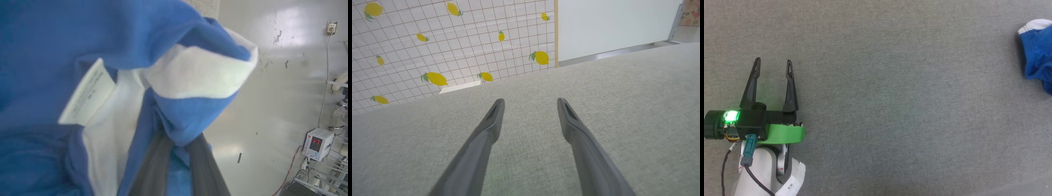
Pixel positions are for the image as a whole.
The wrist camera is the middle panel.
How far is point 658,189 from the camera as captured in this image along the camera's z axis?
0.263ft

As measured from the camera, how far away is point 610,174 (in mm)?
53

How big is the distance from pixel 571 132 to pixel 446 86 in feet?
2.672

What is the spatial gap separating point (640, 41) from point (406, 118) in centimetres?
150.6

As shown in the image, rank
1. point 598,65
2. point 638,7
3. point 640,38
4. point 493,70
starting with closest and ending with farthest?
point 598,65 → point 493,70 → point 638,7 → point 640,38

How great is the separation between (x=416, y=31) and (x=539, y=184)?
769mm

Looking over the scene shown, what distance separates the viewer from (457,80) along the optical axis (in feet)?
2.417

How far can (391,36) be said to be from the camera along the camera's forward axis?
1.844ft

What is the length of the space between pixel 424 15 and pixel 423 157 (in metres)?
0.670

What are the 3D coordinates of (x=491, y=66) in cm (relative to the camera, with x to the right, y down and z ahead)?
(-18.3, -14.9, 73.6)

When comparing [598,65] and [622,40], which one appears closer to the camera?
[598,65]

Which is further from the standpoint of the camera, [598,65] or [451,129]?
[598,65]

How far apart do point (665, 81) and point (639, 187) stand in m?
0.175

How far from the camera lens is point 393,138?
0.510 ft

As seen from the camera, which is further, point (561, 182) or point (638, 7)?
point (638, 7)

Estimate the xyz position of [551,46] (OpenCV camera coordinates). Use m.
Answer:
(0.151, -0.264, 0.747)

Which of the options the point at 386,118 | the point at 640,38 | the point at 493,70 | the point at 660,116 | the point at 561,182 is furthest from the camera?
the point at 640,38

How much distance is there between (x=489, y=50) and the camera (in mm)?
689

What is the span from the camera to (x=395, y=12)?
0.523 metres

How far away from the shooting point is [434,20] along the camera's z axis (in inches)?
22.43

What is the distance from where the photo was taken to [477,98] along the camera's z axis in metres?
0.211

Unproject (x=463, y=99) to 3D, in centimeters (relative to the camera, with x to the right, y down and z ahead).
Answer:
(-10.0, 1.1, 21.6)

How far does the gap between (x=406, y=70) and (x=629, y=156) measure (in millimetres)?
893
